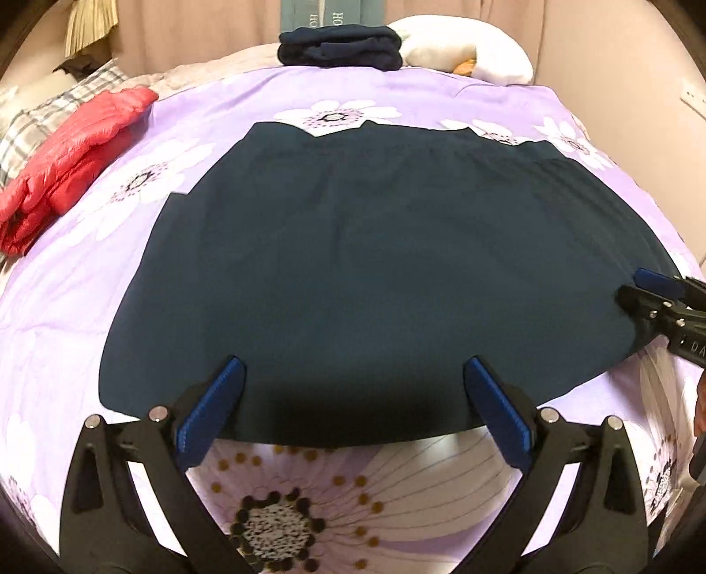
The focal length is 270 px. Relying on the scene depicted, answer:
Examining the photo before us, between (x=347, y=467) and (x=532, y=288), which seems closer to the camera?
(x=347, y=467)

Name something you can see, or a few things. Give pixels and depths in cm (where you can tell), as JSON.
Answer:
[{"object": "white plush toy", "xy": [463, 51]}, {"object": "red puffer jacket", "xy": [75, 155]}, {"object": "dark garment", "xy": [375, 283], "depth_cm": 13.9}]

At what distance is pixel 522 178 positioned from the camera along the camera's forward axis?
23.0 cm

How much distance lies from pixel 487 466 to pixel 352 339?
9.5 centimetres

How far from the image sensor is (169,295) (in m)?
0.13

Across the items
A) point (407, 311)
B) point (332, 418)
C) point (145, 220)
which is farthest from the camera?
point (145, 220)

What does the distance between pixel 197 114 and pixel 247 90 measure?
12.2 centimetres

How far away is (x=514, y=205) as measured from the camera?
0.19 m

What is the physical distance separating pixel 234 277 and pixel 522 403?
0.14m

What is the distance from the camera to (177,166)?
0.31 meters

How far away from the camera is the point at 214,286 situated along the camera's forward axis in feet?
0.44

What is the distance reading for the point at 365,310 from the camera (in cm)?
13.0

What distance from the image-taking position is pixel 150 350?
0.368 feet

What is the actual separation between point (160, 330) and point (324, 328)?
0.09 meters

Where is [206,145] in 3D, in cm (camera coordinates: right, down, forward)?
(-23.4, -21.6, 35.0)

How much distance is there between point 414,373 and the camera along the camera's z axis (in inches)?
4.48

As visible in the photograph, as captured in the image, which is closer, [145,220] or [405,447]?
[405,447]

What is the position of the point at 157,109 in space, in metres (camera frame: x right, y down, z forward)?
(-0.488, -0.427, 0.441)
